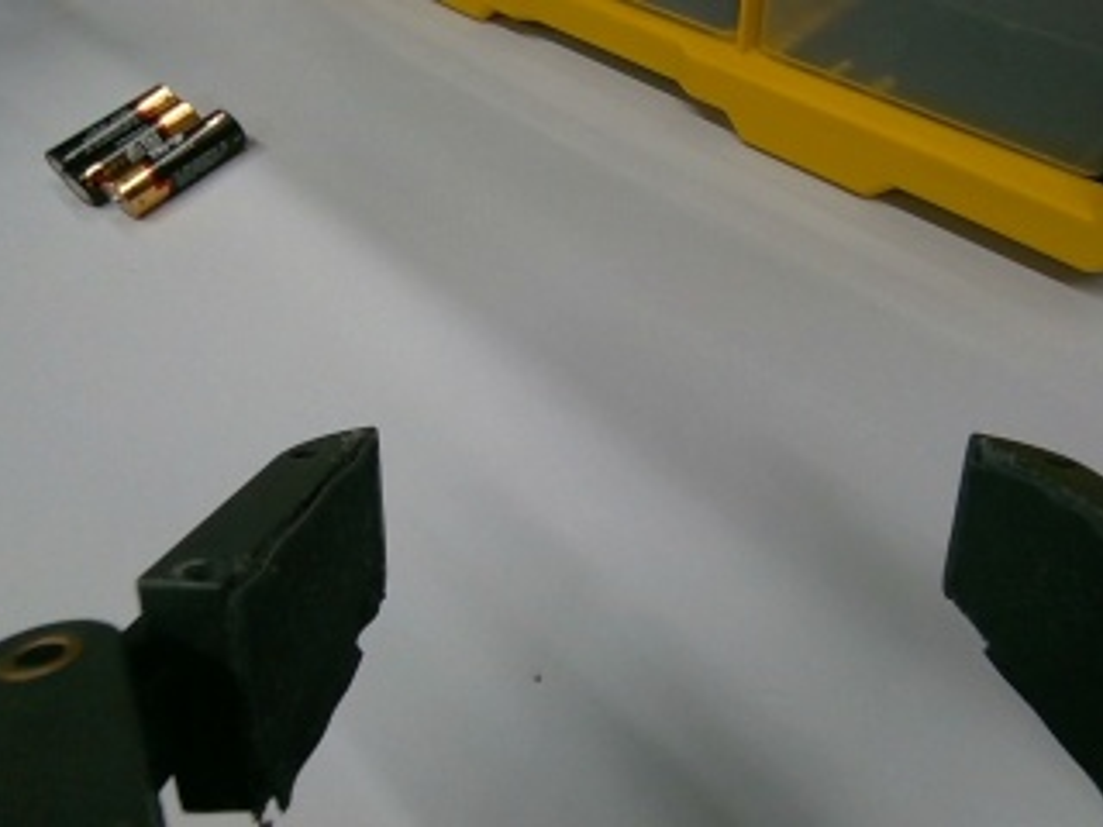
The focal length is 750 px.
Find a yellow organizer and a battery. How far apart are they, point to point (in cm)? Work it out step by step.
Yellow organizer: at (1056, 111), depth ≈ 19.5 cm
Battery: at (215, 143), depth ≈ 26.5 cm
Gap across the image ≈ 25.6 cm
Depth gap = 26.5 − 19.5 = 7.0 cm
Straight-line distance = √(gap across the image² + depth gap²) = √(25.6² + 7.0²) = 26.5 cm
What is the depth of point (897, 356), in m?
0.195
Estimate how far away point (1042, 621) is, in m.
0.081
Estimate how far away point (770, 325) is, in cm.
20.5
